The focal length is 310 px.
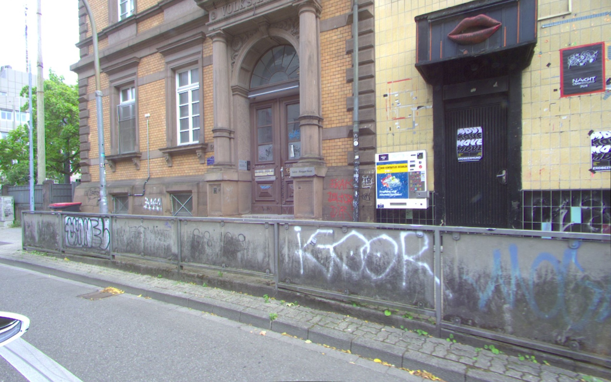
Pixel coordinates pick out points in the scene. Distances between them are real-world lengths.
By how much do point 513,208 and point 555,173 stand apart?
31.4 inches

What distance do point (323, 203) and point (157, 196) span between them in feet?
18.8

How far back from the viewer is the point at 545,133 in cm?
516

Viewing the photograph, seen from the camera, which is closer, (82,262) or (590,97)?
(590,97)

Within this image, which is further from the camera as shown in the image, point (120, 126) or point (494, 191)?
point (120, 126)

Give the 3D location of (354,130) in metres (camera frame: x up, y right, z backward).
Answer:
(1.33, 1.00, -6.52)

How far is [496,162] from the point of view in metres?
5.67

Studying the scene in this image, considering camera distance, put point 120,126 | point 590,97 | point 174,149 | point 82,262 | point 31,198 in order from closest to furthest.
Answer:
point 590,97 → point 82,262 → point 174,149 → point 120,126 → point 31,198

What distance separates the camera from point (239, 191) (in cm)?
836

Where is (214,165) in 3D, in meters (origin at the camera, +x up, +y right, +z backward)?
(0.84, -2.58, -8.79)

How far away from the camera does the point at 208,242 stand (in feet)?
16.3

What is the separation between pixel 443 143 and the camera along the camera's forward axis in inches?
232

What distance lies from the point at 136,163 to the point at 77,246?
396 cm

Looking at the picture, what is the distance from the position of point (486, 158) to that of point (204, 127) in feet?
23.2

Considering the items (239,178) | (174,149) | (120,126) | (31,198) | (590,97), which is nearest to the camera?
(590,97)

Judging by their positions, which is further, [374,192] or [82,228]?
[82,228]

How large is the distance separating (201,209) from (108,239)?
8.53ft

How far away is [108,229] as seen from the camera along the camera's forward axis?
6.38 meters

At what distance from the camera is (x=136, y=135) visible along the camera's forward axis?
10.5 m

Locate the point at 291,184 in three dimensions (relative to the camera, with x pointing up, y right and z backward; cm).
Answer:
(31, -37, -815)

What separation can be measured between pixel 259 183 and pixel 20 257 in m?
5.98

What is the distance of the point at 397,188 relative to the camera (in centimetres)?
582

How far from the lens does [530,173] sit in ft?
17.3
